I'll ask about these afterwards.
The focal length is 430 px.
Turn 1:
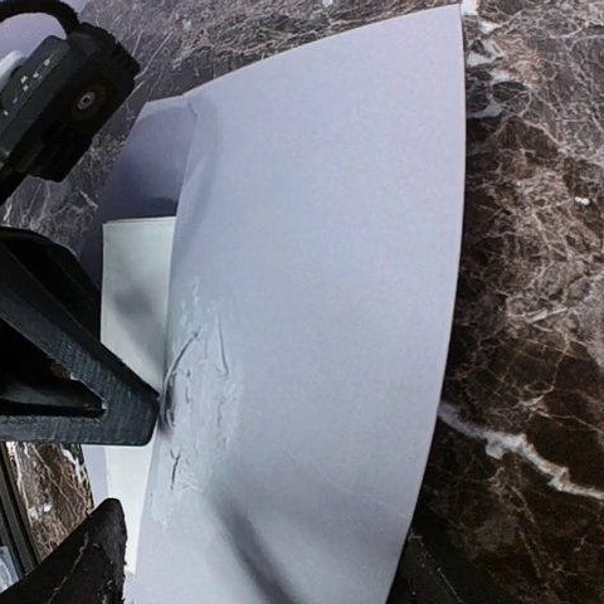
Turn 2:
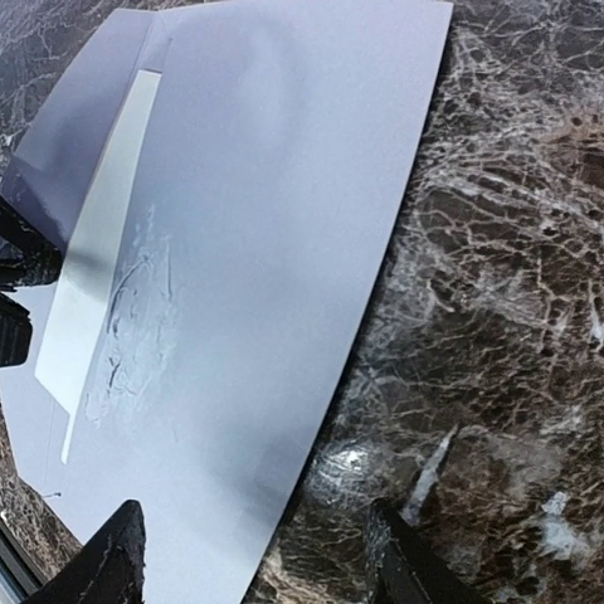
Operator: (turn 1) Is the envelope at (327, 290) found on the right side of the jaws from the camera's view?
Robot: Yes.
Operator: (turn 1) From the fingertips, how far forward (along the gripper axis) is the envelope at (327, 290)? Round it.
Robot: 4 cm.
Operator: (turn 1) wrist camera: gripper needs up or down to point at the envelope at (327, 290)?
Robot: Up.
